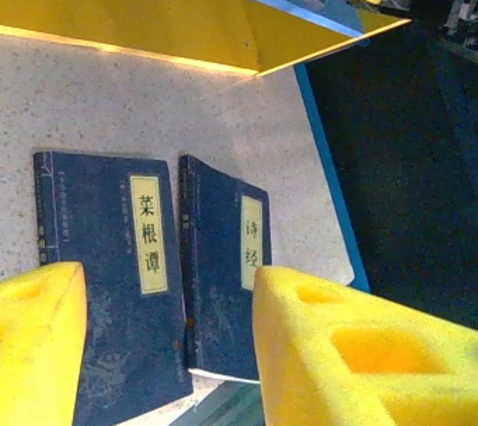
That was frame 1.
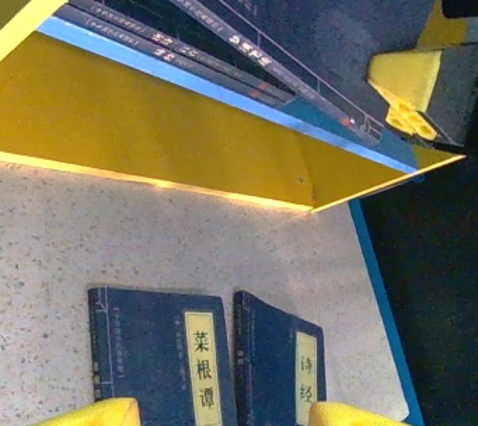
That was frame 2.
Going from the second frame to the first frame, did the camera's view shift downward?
Yes

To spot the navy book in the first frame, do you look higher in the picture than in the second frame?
Yes

